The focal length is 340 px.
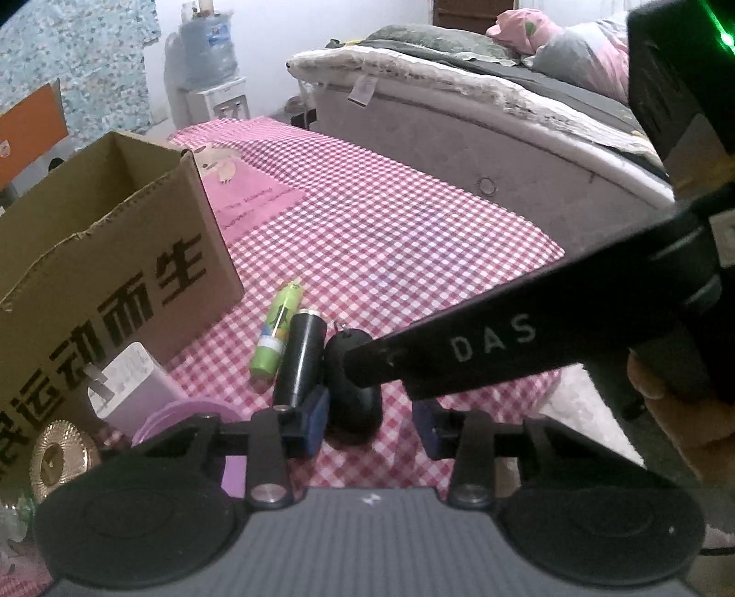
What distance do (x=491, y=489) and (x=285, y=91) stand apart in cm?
233.7

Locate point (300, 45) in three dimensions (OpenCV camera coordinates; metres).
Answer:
(-0.436, -1.689, 1.643)

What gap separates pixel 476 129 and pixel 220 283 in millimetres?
492

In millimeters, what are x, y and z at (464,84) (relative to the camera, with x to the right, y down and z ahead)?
(152, -367, 447)

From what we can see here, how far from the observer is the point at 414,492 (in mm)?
61

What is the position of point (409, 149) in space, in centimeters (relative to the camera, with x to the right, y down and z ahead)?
(8.0, -32.9, 63.3)

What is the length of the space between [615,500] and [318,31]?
8.187 ft

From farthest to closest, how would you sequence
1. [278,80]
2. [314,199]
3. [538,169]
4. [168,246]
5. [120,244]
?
1. [278,80]
2. [538,169]
3. [314,199]
4. [168,246]
5. [120,244]

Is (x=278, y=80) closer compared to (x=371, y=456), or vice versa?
(x=371, y=456)

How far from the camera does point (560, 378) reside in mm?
217

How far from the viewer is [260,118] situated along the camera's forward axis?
49.1 cm

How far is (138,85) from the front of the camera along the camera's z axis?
1148 millimetres

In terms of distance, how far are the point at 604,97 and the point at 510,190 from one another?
0.420m

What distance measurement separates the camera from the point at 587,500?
49 mm

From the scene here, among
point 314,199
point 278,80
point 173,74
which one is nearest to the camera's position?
point 314,199

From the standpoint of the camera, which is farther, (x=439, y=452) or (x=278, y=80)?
(x=278, y=80)

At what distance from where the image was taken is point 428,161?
61.9cm

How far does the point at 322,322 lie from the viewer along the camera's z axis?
19.5 centimetres

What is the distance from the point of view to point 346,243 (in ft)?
0.848

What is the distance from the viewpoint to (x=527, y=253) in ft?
0.833

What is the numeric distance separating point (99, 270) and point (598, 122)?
593 millimetres

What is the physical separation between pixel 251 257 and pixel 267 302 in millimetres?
51
